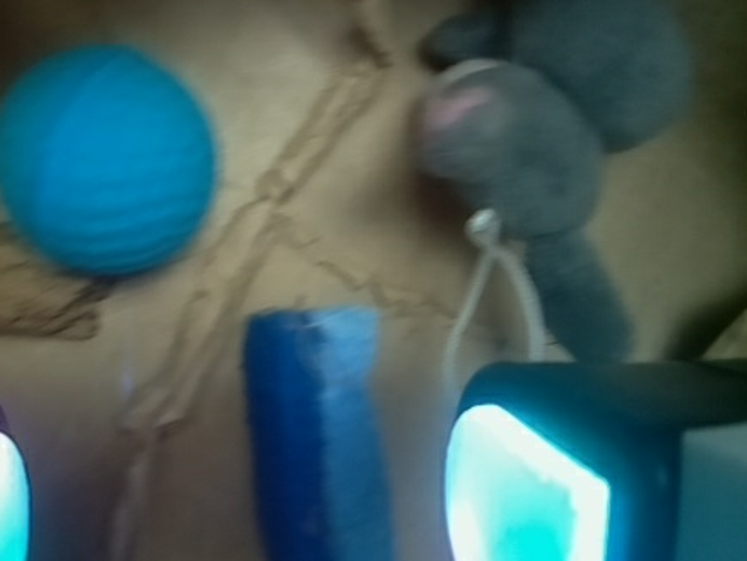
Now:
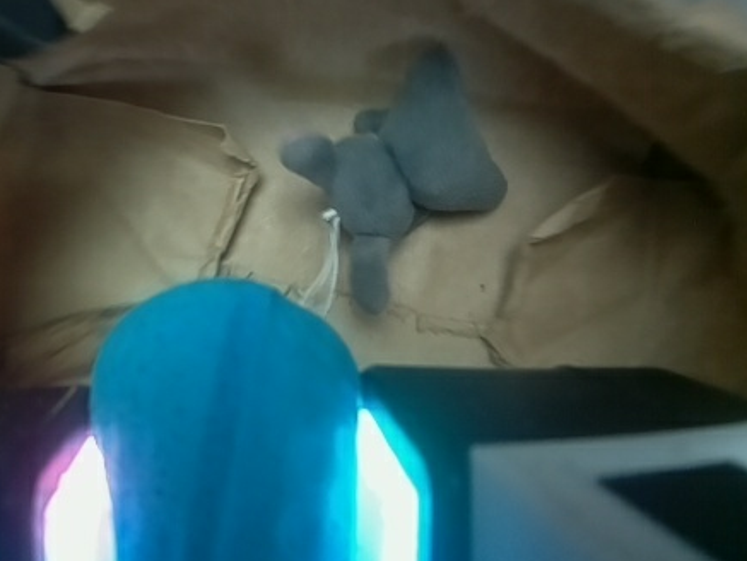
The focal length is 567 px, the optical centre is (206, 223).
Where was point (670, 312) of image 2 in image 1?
out of view
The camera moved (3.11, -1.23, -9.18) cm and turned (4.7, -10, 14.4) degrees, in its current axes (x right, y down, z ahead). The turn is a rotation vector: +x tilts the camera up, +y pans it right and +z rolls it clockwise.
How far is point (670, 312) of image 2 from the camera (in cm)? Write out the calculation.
Same point in image 1: out of view, so can't triangulate
Depth: about 18.9 cm
